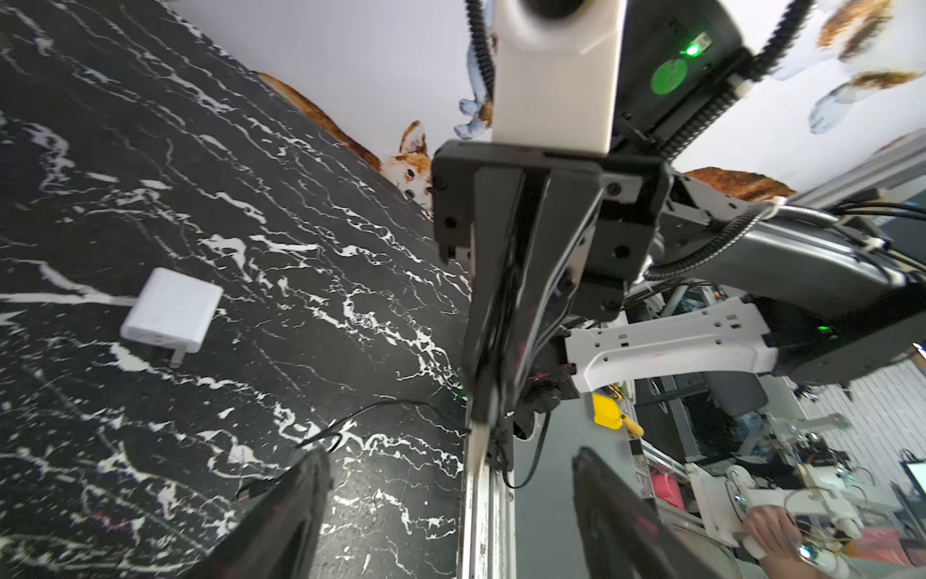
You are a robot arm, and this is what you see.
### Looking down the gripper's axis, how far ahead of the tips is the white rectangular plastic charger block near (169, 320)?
about 151 mm

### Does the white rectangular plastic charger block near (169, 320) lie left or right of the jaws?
left

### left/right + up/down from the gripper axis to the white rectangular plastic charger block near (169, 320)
left by 222 mm / down by 51 mm

